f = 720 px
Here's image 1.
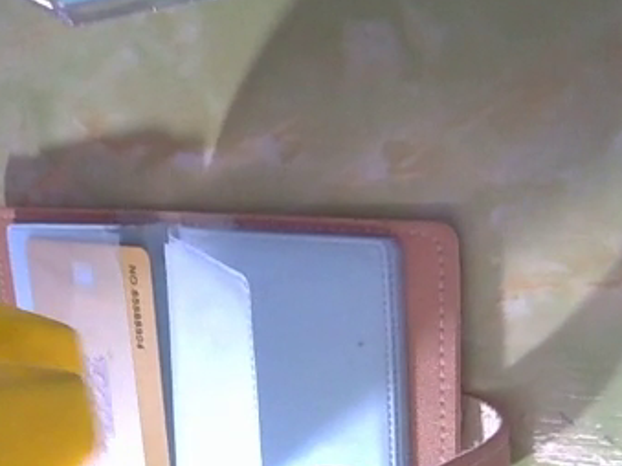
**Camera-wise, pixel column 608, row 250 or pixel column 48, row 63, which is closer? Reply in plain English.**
Should be pixel column 608, row 250.

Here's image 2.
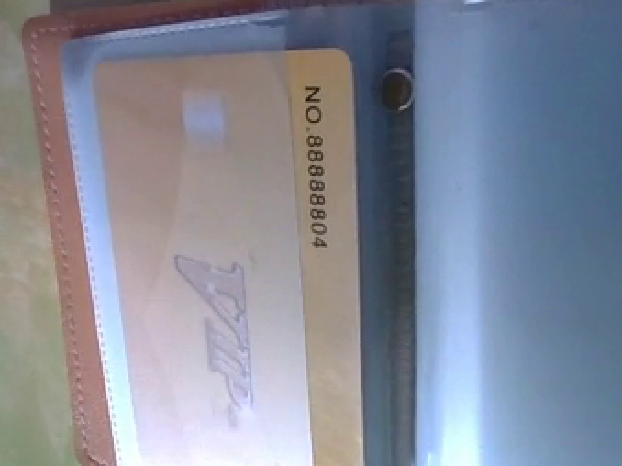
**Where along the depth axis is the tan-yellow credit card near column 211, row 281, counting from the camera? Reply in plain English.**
Around 12 cm.

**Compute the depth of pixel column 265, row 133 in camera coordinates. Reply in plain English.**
Its depth is about 11 cm.

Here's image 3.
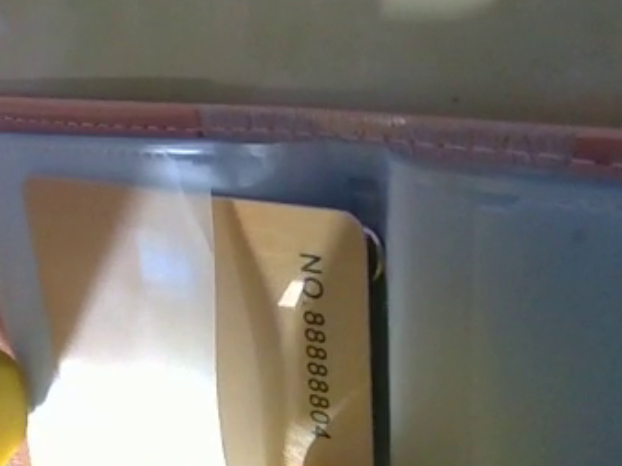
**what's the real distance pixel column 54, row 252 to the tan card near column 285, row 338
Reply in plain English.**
Just about 4 cm.

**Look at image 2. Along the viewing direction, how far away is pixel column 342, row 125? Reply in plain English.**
Close to 10 cm.

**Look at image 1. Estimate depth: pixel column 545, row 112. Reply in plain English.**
15 cm or so.

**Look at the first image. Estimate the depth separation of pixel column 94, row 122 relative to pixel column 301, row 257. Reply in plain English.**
4 cm, approximately.

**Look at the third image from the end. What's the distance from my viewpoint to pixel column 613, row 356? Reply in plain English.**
Roughly 15 cm from the viewpoint.

